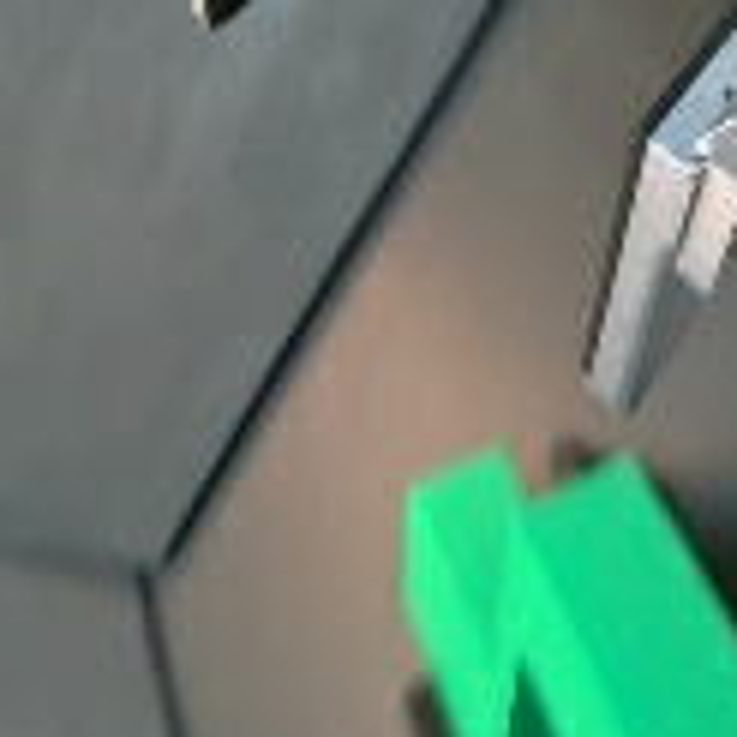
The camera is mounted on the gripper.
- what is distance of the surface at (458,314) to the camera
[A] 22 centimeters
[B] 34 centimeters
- B
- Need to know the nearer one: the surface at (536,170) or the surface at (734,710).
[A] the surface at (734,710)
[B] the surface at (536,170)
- A
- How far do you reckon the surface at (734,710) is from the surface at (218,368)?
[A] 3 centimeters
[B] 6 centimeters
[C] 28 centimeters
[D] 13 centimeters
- C
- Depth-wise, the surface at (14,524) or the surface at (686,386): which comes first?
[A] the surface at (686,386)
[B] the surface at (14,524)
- A
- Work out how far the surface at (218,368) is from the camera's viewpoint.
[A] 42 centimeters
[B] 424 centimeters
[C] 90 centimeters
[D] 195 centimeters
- A
